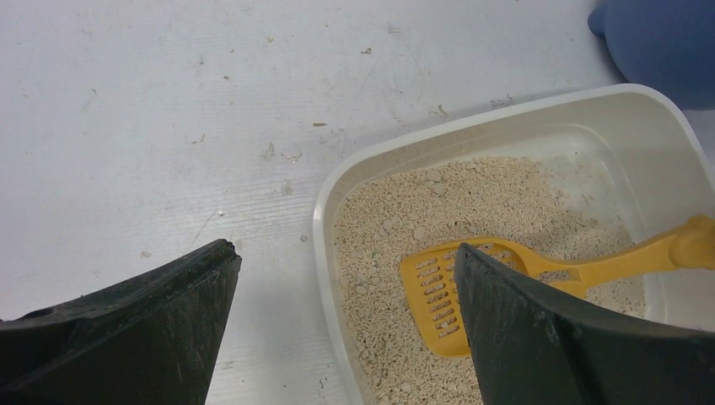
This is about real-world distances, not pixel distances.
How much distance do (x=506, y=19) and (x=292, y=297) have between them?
37.2 centimetres

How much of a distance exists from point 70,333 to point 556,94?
17.88 inches

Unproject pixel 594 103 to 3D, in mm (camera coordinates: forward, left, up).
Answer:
(324, -215, 93)

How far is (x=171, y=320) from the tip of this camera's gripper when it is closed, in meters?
0.070

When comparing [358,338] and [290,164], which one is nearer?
[358,338]

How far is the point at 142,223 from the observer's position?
0.317 meters

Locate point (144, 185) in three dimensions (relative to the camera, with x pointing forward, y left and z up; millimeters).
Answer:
(321, 187, 19)

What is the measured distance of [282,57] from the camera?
35.5cm

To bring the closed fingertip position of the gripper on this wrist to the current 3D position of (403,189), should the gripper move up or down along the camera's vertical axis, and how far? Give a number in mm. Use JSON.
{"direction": "up", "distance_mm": 34}

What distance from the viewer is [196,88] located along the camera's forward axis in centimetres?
33.8

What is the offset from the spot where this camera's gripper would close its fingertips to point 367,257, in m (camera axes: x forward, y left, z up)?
(0.179, -0.016, -0.029)

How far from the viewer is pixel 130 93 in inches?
12.92

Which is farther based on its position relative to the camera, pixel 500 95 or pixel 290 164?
pixel 500 95

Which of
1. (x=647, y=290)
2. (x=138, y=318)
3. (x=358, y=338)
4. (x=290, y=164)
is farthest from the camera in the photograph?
(x=647, y=290)

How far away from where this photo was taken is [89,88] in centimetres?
32.3

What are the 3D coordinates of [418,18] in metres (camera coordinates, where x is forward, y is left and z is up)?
(0.383, -0.067, 0.199)

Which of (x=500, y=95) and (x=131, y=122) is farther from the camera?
(x=500, y=95)

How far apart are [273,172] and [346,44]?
15.0 centimetres

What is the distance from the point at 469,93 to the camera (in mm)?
381

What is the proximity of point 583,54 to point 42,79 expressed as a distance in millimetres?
547

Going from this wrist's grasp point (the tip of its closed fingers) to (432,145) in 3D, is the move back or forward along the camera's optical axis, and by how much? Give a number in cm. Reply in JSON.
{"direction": "forward", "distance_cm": 15.7}

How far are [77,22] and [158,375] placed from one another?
0.376 metres

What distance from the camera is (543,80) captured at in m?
0.397

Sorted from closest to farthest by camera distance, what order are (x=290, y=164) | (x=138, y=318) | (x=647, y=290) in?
(x=138, y=318), (x=290, y=164), (x=647, y=290)

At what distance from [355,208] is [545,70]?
0.267 m

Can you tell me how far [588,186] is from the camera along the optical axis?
0.388 metres

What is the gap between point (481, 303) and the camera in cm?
11.5
